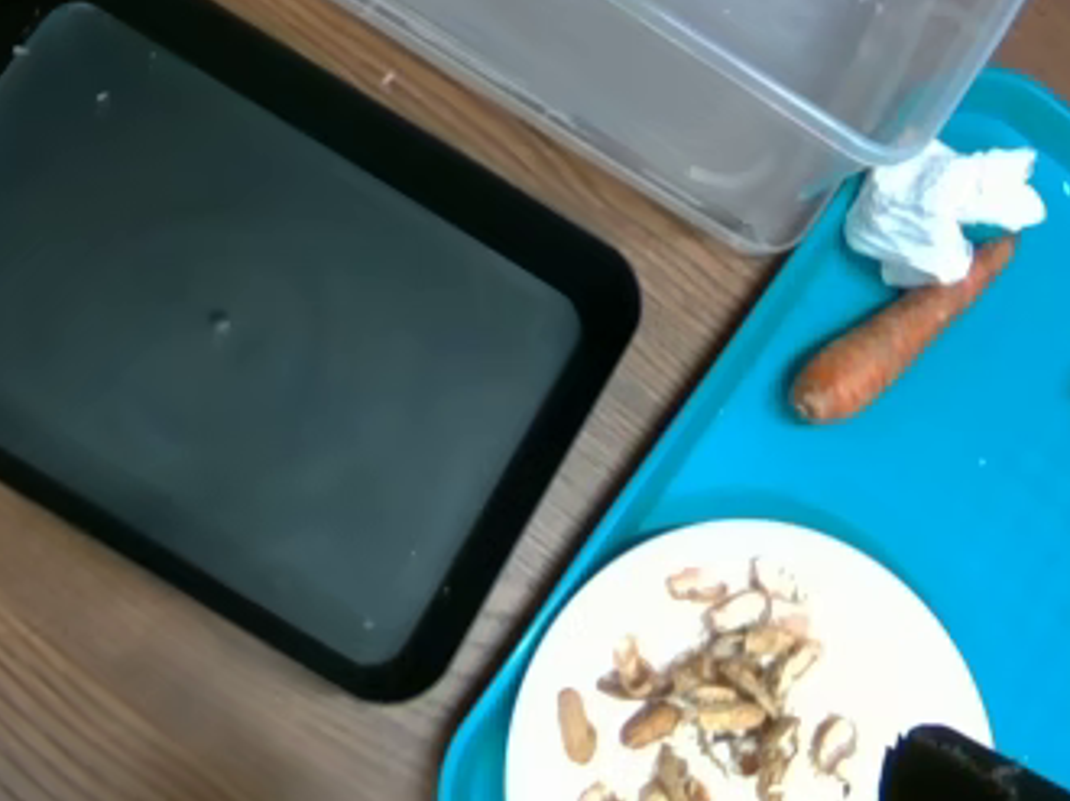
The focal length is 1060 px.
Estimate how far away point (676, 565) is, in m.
0.400
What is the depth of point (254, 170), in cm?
41.1
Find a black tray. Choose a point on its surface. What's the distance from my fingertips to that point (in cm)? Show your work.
Where the fingertips would meet: at (370, 767), depth ≈ 9.5 cm
Black tray: at (137, 261), depth ≈ 39.9 cm
Forward = object depth − fingertip depth = 39.9 − 9.5 = 30.4 cm
Right of the fingertips ≈ -9.1 cm
Down from the fingertips ≈ -8.4 cm
Straight-line distance = √(forward² + right² + down²) = √(30.4² + (-9.1)² + (-8.4)²) = 32.8 cm
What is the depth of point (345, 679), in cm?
38.3
